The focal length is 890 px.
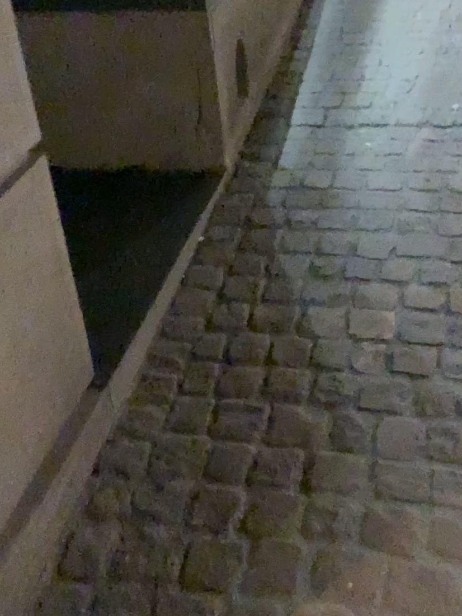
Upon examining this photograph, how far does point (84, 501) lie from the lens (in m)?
1.62

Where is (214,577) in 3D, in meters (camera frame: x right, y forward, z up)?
(-0.03, 1.47, -0.44)

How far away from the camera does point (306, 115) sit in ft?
9.61

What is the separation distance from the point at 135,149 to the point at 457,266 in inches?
40.0

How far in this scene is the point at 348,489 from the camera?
1592 millimetres

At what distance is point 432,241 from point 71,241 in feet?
3.01

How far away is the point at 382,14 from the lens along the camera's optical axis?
11.8 feet

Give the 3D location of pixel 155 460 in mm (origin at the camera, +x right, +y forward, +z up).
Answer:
(-142, 1699, -288)

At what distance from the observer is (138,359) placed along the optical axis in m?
1.91

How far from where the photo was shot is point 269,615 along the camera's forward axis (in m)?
1.40

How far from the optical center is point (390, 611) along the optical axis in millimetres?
1381

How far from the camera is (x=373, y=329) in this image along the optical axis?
1955 millimetres

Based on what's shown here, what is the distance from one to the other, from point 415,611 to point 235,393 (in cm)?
61

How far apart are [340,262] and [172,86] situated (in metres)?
0.72

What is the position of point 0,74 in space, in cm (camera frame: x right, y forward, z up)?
(-34, 135, 35)

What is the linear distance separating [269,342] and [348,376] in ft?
0.70

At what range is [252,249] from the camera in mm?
2296
